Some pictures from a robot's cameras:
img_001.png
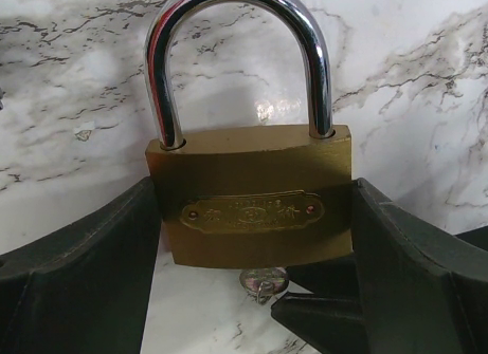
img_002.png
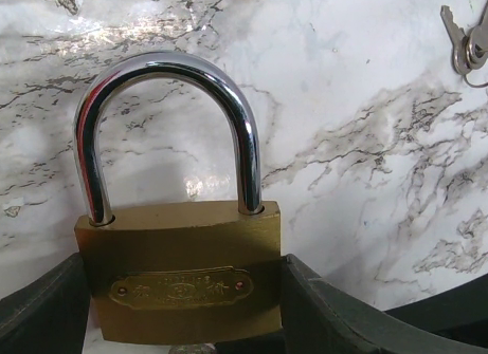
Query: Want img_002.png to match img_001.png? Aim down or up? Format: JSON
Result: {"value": "down"}
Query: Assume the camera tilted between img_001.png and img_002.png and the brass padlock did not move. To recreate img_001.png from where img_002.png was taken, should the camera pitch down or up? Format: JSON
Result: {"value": "down"}
